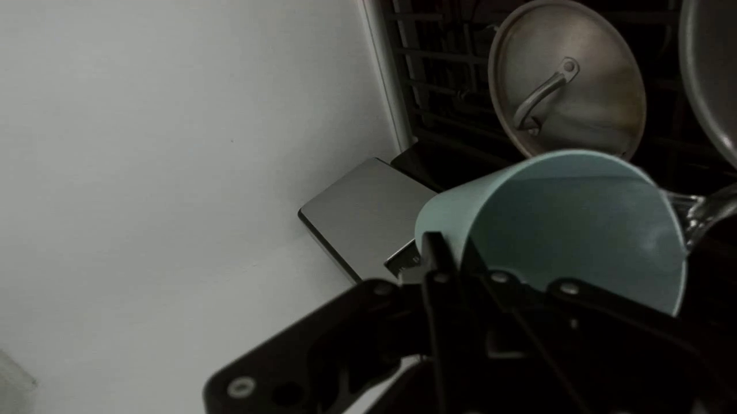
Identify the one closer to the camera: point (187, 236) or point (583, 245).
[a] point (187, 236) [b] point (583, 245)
b
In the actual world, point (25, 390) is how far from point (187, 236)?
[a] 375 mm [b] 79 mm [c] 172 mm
a
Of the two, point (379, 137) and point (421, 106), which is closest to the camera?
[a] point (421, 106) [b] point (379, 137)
a
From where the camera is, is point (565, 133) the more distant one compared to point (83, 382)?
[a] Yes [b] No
b
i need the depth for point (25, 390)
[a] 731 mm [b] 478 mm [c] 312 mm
a
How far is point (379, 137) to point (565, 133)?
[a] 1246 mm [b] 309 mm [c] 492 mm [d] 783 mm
c
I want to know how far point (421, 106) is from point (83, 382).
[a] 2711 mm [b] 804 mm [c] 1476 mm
b
